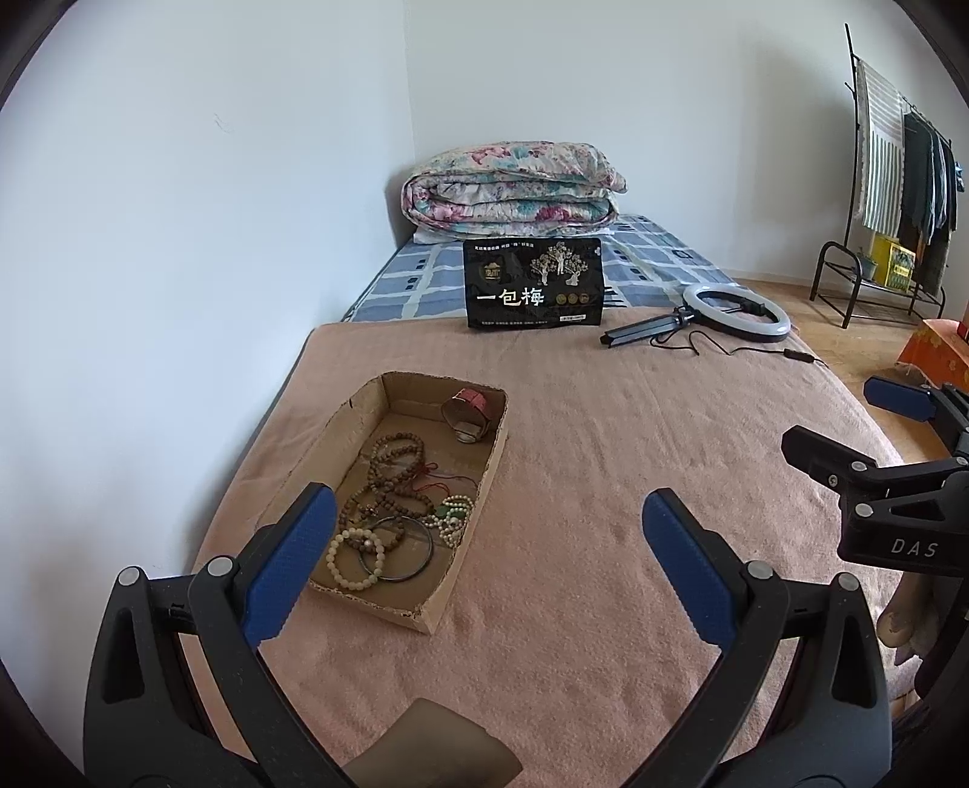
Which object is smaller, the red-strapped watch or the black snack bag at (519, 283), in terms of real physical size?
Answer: the red-strapped watch
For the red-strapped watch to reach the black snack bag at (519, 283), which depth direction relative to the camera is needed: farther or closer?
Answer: farther
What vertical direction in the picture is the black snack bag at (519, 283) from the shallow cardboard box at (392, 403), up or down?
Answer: up
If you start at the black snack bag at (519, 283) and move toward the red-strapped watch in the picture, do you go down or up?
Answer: down
